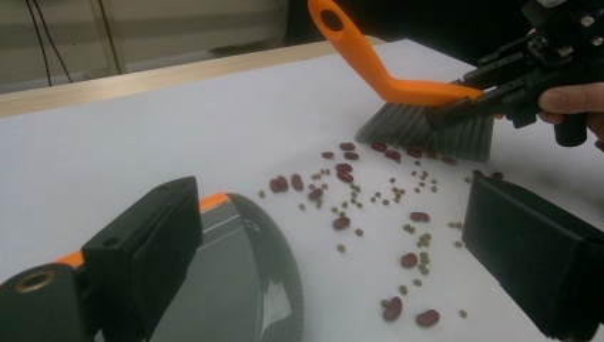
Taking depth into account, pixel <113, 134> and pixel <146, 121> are 33 mm apart.
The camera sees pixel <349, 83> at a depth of 444 mm.
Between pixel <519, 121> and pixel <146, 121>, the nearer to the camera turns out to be pixel <519, 121>.
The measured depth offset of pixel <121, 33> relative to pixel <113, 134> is 955 mm.
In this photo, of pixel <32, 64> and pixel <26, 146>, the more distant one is pixel <32, 64>.
